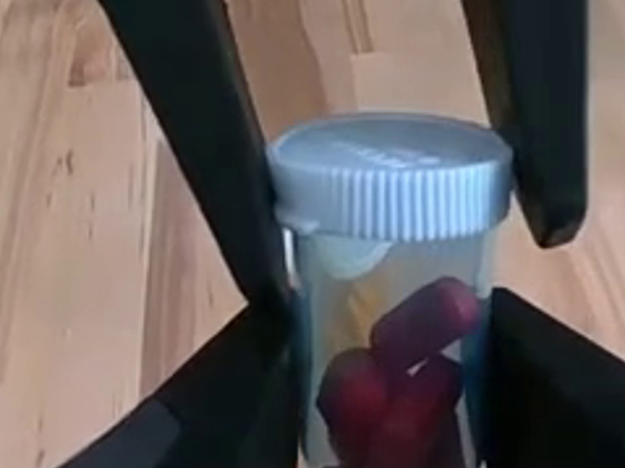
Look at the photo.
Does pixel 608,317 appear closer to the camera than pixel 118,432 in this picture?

no

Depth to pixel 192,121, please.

3.5 in

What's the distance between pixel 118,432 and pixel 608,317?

10.4 in

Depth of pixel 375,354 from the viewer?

3.6 in

